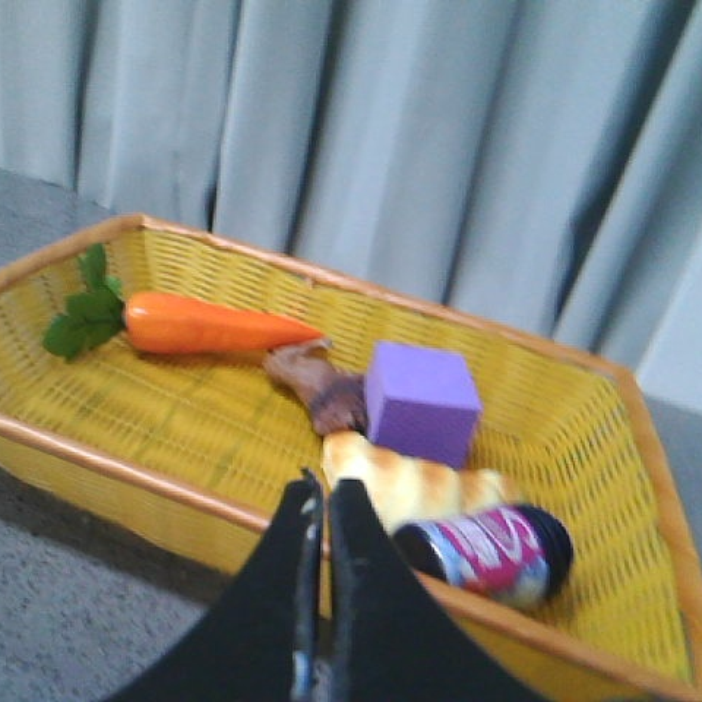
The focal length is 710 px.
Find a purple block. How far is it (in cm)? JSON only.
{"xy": [423, 401], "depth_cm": 41.5}
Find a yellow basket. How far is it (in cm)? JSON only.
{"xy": [182, 449], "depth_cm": 41.3}
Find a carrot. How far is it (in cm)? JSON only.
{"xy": [163, 322], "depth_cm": 47.4}
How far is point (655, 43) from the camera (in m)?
0.57
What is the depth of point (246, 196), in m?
0.68
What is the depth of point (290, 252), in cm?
72.3
